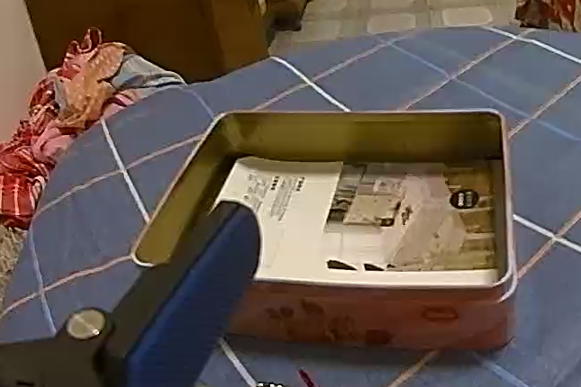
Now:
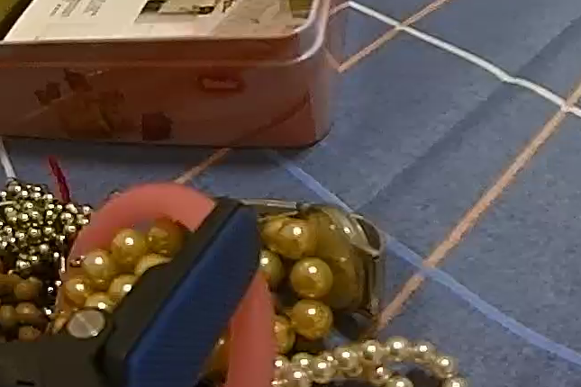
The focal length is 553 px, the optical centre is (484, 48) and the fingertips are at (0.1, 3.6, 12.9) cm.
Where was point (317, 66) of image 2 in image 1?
[513, 298]
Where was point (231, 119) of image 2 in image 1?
[443, 334]
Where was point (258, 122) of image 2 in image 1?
[465, 335]
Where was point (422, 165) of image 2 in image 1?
out of view
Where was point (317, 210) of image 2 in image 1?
out of view
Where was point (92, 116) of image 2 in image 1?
[320, 330]
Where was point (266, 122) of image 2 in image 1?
[470, 335]
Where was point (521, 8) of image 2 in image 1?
out of view
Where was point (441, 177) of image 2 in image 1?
out of view
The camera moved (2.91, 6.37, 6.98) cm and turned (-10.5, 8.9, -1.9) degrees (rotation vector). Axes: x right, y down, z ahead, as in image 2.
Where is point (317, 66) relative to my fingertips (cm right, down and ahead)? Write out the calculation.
Match in image 1: (513, 298)
Lens distortion: too large to triangulate
Depth by eye ≈ 18.1 cm
Right of the camera ≈ -5.7 cm
Down from the camera ≈ 0.6 cm
Offset = (right, down, depth) − fingertips = (-5.7, 0.6, 18.1) − (0.1, 3.6, 12.9) = (-5.8, -3.0, 5.2) cm
Would the fingertips close on that exact spot? no
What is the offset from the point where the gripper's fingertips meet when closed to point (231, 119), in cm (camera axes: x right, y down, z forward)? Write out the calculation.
Match in image 1: (443, 334)
Lens distortion: too large to triangulate
Depth by eye ≈ 18.0 cm
Right of the camera ≈ -9.0 cm
Down from the camera ≈ 2.5 cm
Offset = (right, down, depth) − fingertips = (-9.0, 2.5, 18.0) − (0.1, 3.6, 12.9) = (-9.1, -1.1, 5.1) cm
Would the fingertips close on that exact spot? no
